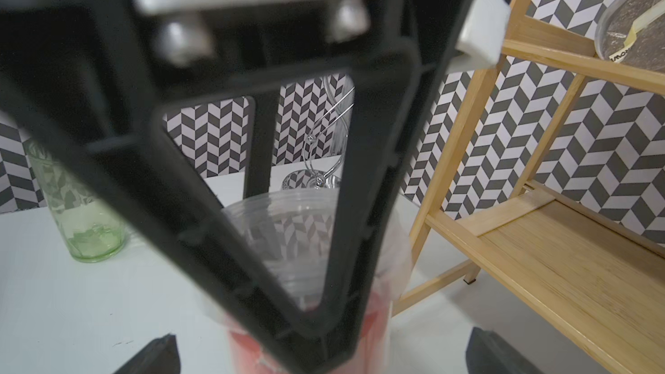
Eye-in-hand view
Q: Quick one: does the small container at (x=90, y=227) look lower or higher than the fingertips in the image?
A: higher
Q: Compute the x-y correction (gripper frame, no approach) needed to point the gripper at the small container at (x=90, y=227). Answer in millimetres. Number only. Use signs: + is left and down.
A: [238, 121]
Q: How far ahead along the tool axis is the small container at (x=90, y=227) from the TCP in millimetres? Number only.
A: 217
